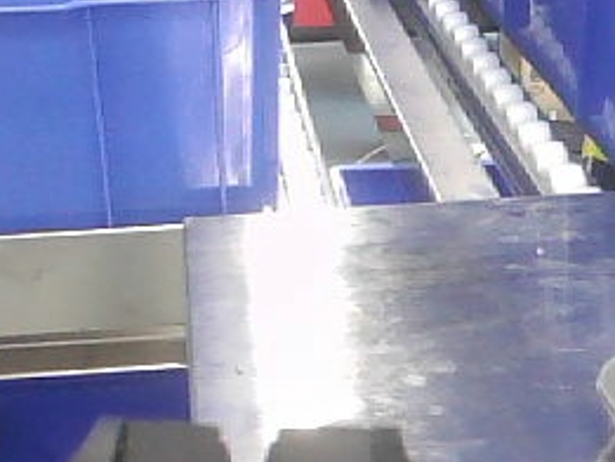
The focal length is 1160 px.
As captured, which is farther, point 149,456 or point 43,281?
point 43,281

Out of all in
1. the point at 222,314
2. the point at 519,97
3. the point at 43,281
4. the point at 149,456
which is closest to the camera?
the point at 149,456

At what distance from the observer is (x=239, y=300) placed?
1.749 ft

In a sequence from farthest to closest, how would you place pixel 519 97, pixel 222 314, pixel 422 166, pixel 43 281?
pixel 519 97 > pixel 422 166 > pixel 43 281 > pixel 222 314

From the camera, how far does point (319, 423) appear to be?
43.4cm

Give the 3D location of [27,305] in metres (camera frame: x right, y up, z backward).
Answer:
(-0.161, -0.043, -0.661)

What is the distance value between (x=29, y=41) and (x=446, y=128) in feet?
0.950

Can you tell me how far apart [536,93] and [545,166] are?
11.1cm

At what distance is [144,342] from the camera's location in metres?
0.691

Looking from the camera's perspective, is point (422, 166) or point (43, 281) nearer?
point (43, 281)

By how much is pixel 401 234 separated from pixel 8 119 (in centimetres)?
21.8

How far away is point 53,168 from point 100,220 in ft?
0.135

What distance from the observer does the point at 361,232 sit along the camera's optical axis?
1.985 ft

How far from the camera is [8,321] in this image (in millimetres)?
666

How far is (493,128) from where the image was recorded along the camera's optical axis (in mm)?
871

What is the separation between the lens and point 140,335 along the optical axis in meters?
0.688

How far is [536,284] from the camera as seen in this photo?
21.57 inches

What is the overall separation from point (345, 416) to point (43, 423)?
32.71 inches

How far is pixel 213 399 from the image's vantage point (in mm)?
452

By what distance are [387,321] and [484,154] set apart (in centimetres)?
38.7

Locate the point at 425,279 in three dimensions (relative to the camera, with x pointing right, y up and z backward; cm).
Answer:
(5.5, -2.3, -55.1)

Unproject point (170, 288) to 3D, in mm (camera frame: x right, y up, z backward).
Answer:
(-79, -34, -673)

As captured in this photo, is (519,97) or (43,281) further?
(519,97)
